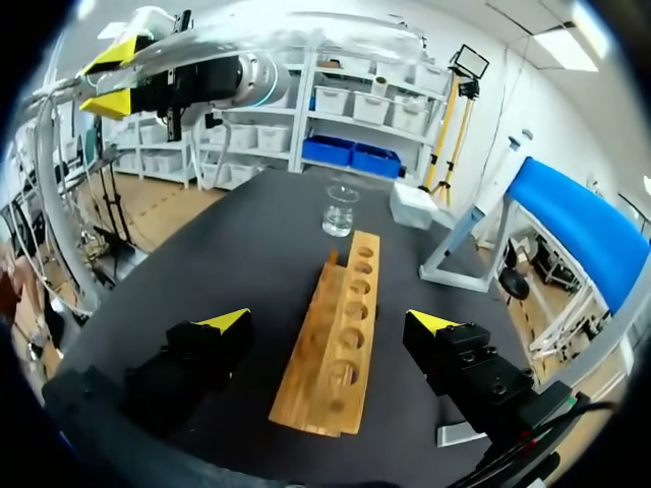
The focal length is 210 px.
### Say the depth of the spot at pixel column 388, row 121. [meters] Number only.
1.58

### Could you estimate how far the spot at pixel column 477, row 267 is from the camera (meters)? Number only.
0.42

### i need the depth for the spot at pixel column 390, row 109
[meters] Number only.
1.49

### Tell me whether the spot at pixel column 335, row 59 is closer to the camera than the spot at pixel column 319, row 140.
Yes

